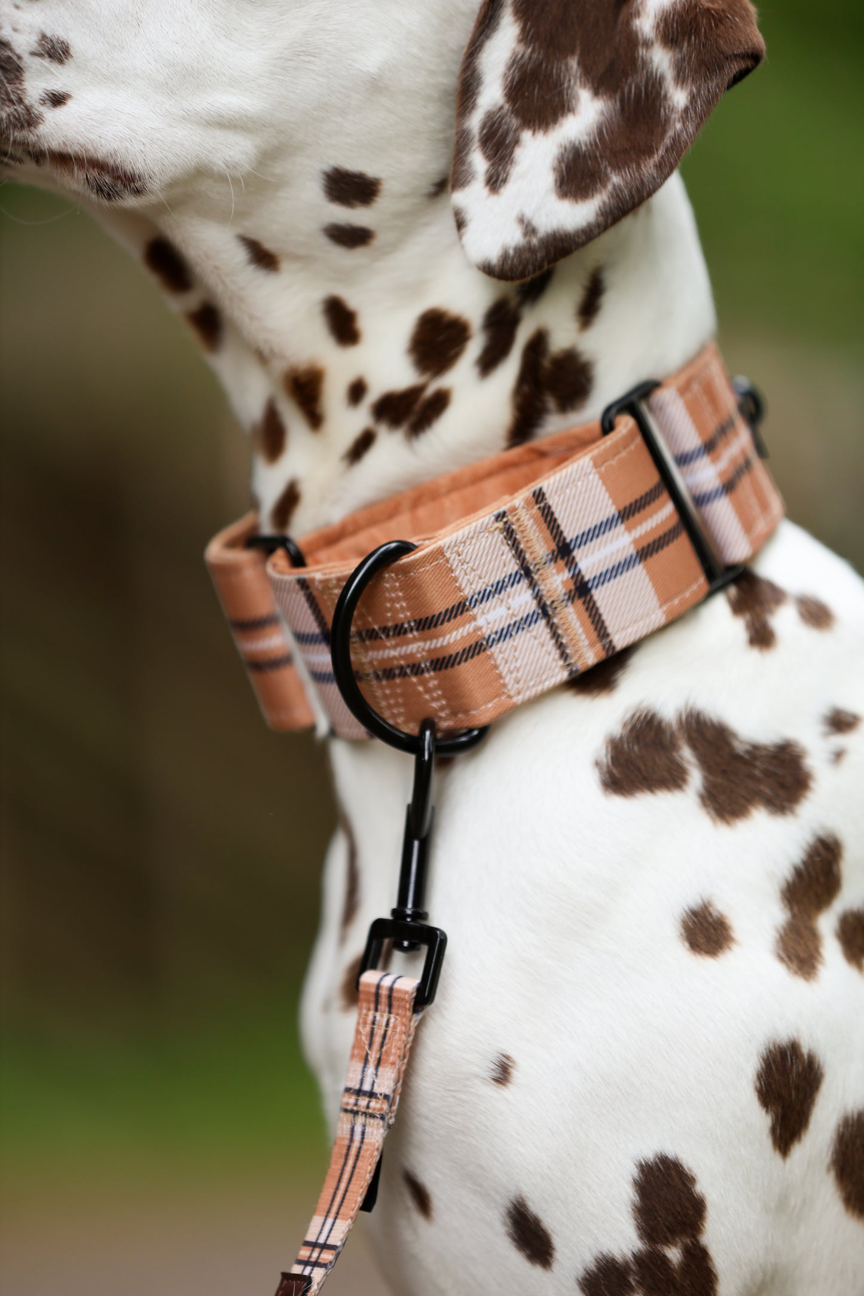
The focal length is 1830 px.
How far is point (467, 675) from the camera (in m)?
0.46
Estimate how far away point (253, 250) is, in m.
0.50
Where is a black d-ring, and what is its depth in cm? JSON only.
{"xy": [346, 665], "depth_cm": 46.2}
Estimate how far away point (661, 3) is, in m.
0.45
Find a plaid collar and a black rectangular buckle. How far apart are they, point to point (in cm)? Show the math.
Plaid collar: at (513, 565), depth ≈ 46.0 cm
Black rectangular buckle: at (670, 481), depth ≈ 48.1 cm
Difference across the image ≈ 4.8 cm
Depth difference = 48.1 - 46.0 = 2.1 cm
Distance = √(difference across the image² + depth difference²) = √(4.8² + 2.1²) = 5.2 cm
